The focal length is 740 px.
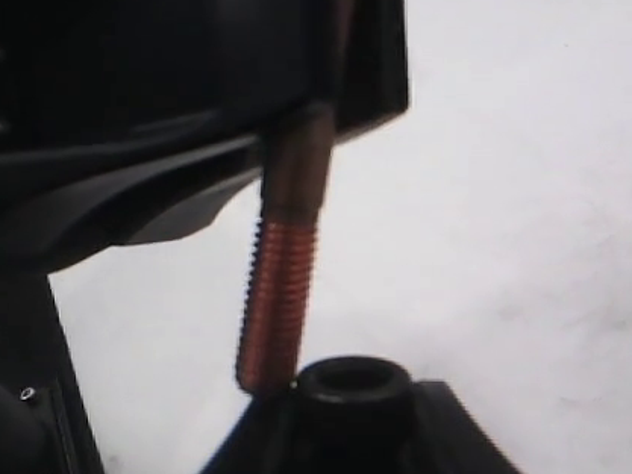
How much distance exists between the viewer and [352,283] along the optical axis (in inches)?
16.18

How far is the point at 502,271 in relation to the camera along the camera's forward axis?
37.3 cm

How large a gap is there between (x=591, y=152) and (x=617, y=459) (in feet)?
0.619

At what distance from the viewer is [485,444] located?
0.095 m

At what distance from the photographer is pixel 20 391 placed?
45.8 cm

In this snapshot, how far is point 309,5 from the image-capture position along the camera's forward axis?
0.096 m

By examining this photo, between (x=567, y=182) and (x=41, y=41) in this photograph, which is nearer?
(x=41, y=41)

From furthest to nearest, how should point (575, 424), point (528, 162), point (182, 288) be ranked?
1. point (182, 288)
2. point (528, 162)
3. point (575, 424)

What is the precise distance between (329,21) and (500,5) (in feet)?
1.685

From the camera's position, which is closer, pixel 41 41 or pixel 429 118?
pixel 41 41

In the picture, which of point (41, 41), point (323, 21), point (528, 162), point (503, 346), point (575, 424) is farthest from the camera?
point (528, 162)

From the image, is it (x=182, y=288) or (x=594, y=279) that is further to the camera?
(x=182, y=288)

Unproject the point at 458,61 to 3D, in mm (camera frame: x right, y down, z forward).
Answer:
(103, -127, 535)

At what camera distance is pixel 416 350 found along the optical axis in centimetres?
35.9

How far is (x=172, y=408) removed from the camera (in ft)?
1.301

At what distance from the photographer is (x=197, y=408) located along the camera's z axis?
39.0 centimetres

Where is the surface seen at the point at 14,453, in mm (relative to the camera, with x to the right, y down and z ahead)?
(-146, 105, 372)

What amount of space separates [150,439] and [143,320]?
3.72 inches

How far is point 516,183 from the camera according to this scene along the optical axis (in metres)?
0.416

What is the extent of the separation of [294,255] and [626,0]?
1.576ft

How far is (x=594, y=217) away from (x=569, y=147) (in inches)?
2.43

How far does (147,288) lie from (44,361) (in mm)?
75

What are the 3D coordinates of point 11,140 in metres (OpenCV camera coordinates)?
(-0.051, -0.016, 0.129)
